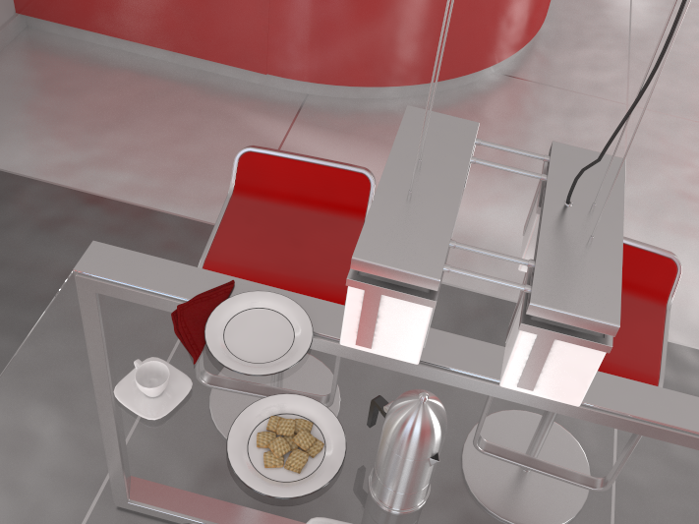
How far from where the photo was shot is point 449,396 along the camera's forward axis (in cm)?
173

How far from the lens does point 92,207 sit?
339cm

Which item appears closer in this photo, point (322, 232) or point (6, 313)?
point (322, 232)

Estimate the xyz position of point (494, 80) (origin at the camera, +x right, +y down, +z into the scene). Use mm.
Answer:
(720, -907, 4276)

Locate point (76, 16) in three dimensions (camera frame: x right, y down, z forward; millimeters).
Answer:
(-1235, -1115, 3995)

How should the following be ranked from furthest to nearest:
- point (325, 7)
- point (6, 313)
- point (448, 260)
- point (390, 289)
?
point (325, 7) → point (448, 260) → point (6, 313) → point (390, 289)

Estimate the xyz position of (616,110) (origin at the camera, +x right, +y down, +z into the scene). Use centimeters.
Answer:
(132, -75, 421)

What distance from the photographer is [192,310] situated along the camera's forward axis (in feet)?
5.97

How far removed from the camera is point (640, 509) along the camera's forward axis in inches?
63.0

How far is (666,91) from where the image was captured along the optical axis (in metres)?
4.37

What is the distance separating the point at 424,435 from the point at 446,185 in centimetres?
50

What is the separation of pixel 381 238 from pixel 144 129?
9.69 feet

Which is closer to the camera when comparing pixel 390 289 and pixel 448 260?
pixel 390 289

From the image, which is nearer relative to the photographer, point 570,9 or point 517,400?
point 517,400

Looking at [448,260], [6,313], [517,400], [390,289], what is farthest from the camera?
[448,260]

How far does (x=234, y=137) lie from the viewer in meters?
3.77

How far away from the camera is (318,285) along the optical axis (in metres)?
2.25

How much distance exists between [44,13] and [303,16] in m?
1.24

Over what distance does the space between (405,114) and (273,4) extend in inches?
107

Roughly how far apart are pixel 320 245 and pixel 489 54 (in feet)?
7.00

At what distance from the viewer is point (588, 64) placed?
4470 mm

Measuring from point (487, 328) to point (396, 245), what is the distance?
7.39ft

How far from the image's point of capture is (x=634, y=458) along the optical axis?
167 centimetres
